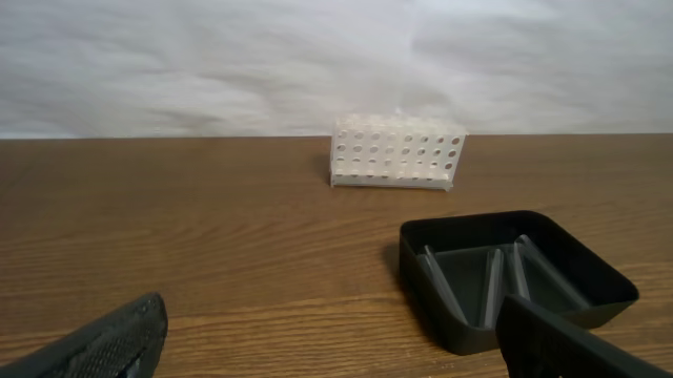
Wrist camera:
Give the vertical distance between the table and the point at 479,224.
1.5 inches

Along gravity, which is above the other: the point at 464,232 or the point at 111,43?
the point at 111,43

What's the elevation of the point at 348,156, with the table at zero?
1.8 inches

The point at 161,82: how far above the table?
3.8 inches

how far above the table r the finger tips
6.8 inches

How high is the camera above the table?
10.0 inches

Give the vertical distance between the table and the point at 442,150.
2.2 inches

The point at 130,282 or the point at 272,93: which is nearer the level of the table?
the point at 130,282

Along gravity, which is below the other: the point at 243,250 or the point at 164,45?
the point at 243,250

